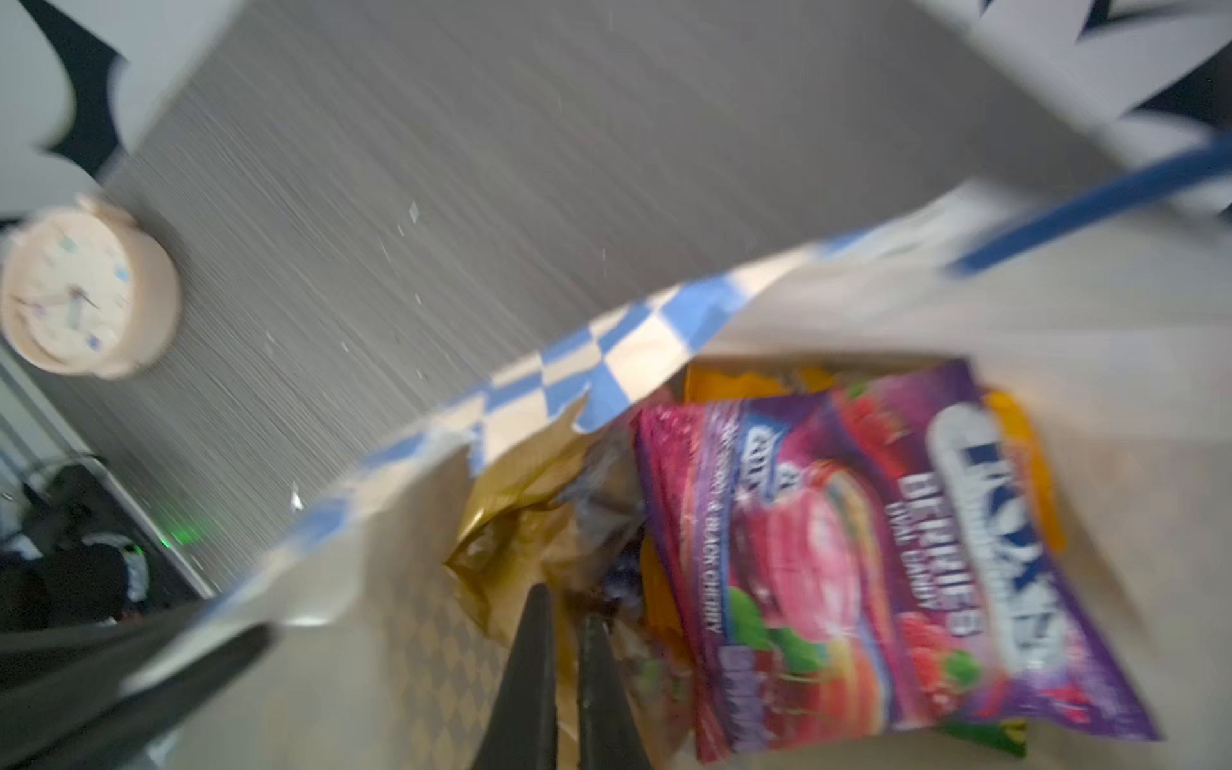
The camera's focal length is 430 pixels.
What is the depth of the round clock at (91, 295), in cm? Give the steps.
True size ≈ 13.8 cm
Edge pixels: (91, 197), (91, 376)
Size in pixels = 376 - 197 = 179 px
Depth = focal length × true size / size in pixels = 430 × 13.8 / 179 = 33.2 cm
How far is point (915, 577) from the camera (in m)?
0.159
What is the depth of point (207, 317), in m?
0.373
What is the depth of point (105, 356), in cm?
34.8
